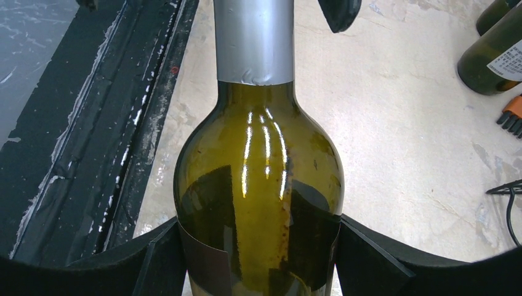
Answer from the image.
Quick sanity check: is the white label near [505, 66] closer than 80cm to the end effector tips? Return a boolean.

true

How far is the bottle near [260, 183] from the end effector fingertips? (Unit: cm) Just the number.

6.3

